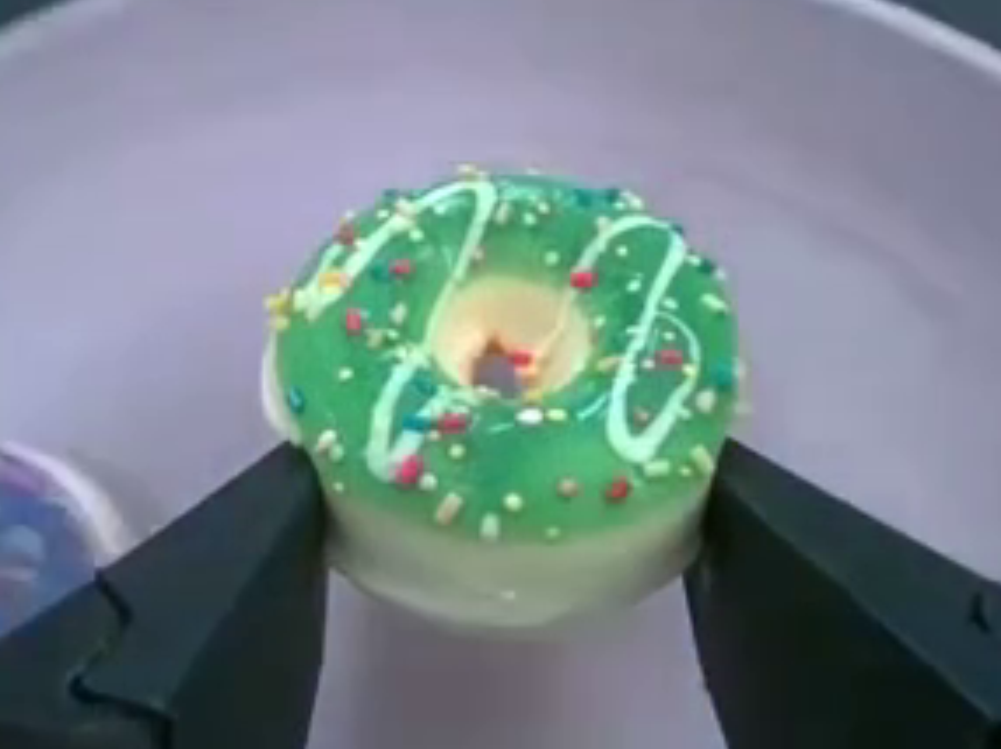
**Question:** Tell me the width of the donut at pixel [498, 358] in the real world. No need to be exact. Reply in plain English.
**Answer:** Something like 39 mm.

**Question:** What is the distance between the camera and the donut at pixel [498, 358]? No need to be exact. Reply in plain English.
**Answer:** Around 100 mm.

